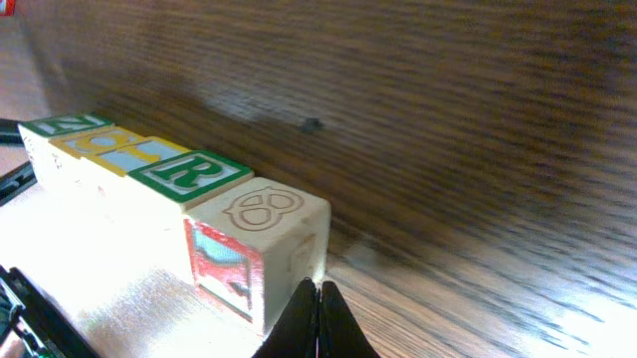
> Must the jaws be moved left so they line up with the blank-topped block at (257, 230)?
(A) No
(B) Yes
B
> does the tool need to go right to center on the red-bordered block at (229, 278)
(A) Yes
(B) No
B
